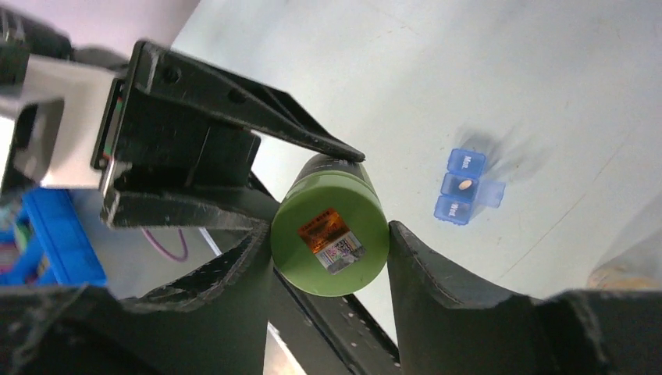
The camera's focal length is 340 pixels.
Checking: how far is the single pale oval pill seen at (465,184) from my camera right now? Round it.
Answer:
0.39 metres
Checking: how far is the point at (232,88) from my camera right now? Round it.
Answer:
0.17 metres
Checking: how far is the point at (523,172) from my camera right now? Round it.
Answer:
0.38 metres
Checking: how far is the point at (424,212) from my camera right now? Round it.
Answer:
0.42 metres
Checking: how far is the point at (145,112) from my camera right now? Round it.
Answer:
0.17 metres
